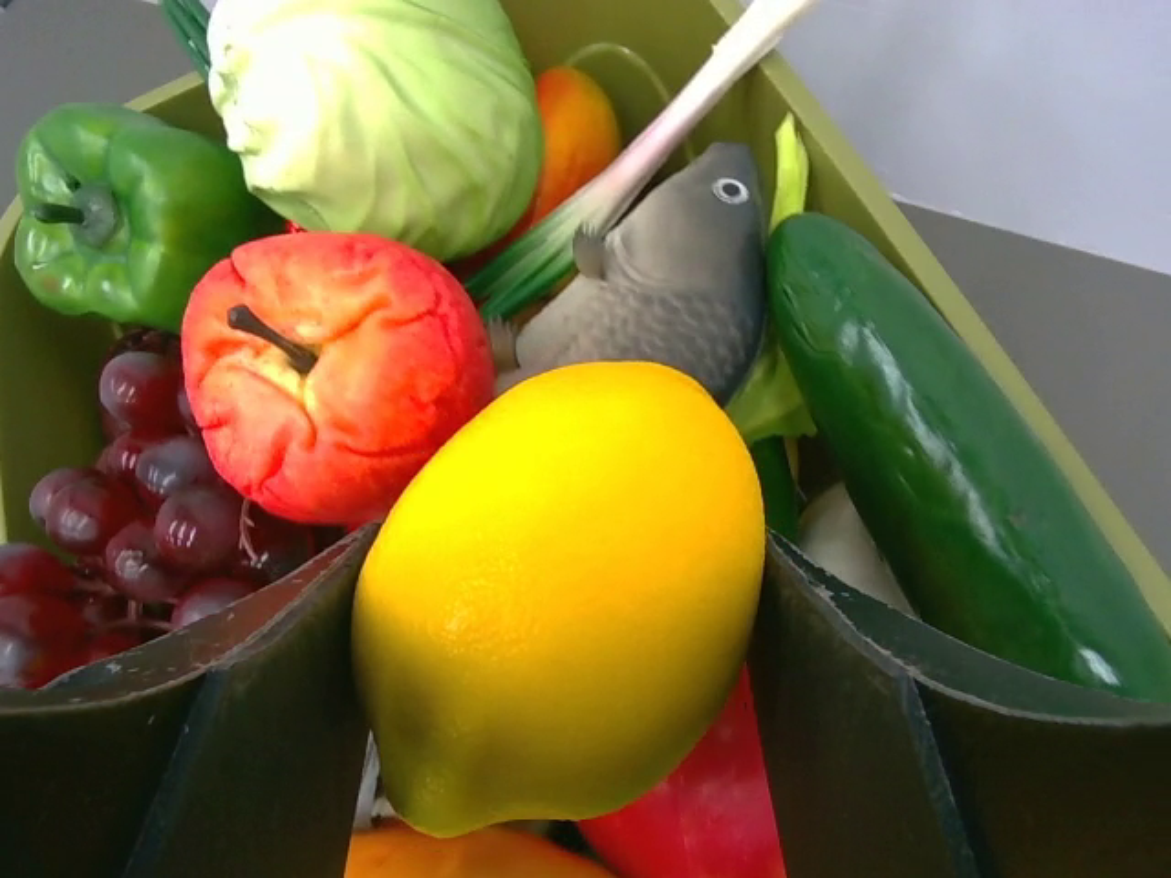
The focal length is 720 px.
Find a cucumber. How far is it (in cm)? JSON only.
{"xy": [1001, 562], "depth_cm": 15.1}
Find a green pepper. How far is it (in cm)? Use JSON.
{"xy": [136, 202], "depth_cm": 21.9}
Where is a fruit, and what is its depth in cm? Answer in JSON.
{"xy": [558, 580], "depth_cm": 10.0}
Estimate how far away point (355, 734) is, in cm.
11.9
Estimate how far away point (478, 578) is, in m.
0.100
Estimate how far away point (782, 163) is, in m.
0.211
